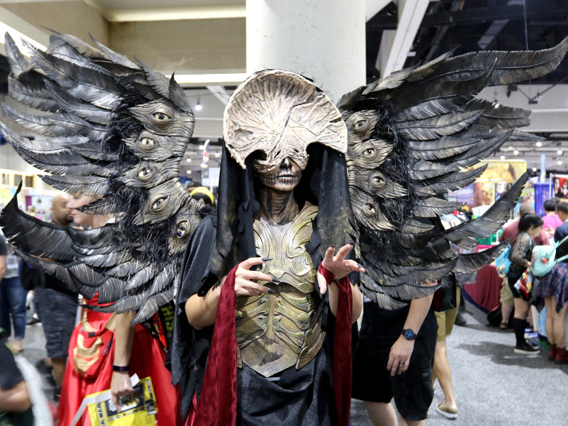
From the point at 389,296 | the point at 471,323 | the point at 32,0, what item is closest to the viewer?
the point at 389,296

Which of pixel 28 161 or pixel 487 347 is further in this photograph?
pixel 487 347

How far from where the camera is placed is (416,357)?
98.3 inches

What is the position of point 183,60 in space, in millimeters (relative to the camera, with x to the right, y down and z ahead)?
(-782, -1184, 3874)

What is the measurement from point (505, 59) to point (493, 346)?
16.4 feet

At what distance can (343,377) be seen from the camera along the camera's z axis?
1630 mm

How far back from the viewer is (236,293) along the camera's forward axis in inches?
56.6

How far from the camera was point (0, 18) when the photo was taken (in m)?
3.32

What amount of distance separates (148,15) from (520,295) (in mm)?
4871

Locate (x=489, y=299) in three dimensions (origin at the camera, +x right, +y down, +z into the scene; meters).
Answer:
(3.24, 1.36, 7.84)

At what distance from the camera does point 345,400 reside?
165 centimetres

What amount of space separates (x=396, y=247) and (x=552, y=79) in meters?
13.1

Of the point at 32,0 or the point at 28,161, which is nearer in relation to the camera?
the point at 28,161

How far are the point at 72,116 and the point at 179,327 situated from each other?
3.34ft

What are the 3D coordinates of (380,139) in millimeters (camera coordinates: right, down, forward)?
(384, -293, 1983)

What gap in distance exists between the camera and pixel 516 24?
9.37 metres

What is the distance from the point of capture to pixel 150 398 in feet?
7.25

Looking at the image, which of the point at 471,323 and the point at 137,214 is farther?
the point at 471,323

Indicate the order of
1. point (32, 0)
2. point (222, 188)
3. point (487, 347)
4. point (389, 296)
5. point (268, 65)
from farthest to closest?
point (487, 347) > point (32, 0) > point (268, 65) > point (389, 296) > point (222, 188)

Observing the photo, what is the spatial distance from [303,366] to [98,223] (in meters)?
1.40

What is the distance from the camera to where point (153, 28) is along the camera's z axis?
3911 mm

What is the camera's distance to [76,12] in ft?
11.9

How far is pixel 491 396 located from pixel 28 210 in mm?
5118
